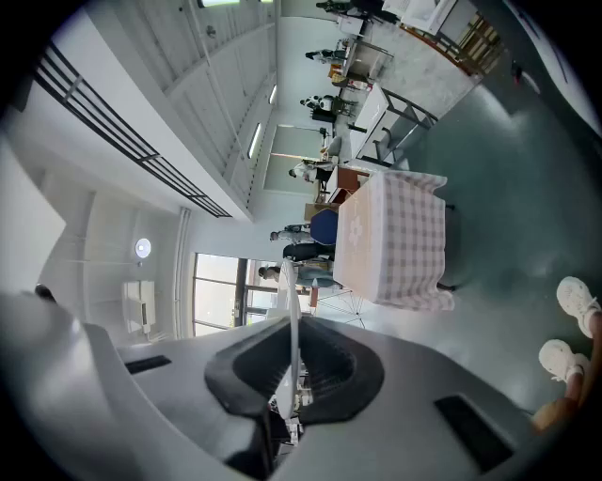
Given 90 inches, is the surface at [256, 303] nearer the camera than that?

no

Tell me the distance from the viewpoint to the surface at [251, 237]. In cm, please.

428.4 centimeters.

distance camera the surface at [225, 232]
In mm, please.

Roughly 4199 millimeters.

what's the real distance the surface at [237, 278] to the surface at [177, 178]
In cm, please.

They're about 331.2 centimeters apart.

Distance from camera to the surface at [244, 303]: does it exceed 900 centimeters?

no

